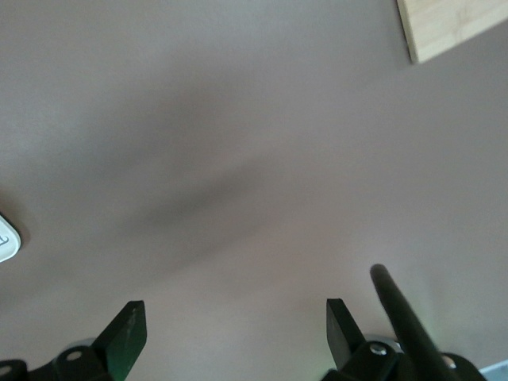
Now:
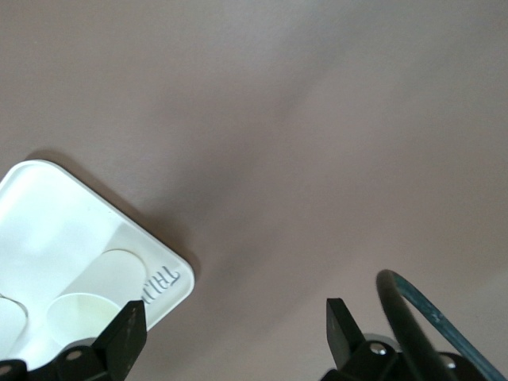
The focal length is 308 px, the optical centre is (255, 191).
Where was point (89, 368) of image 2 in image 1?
on the gripper
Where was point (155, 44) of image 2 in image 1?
[20, 65]
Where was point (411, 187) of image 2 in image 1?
[204, 224]
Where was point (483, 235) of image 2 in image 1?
[252, 270]
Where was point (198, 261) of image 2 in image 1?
[27, 232]
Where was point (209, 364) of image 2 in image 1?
[22, 317]
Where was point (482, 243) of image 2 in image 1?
[251, 275]
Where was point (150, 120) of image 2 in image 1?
[5, 117]
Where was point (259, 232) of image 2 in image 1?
[83, 224]
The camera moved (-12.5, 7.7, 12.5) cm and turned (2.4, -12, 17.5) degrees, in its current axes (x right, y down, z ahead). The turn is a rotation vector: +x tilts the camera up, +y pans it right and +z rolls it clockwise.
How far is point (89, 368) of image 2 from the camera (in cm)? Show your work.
In image 1: it moves with the camera, so can't triangulate
Estimated depth ≈ 9.6 cm
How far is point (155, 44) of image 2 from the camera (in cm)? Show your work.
In image 1: (20, 65)
Lens distortion: small
With the camera's turn undone = (20, 65) rotated by (-2.4, 12, -17.5) degrees = (90, 151)
Parallax in y = 151 - 44 = 107 px
Pixels from centre = 151 - 191 = -40 px
Depth = (focal length × move down - pixels from centre × move ahead) / parallax = (308 × 7.7 - (-40) × 12.5) / 107 = (2371.6 - (-500)) / 107 = 2871.6 / 107 = 26.8 cm
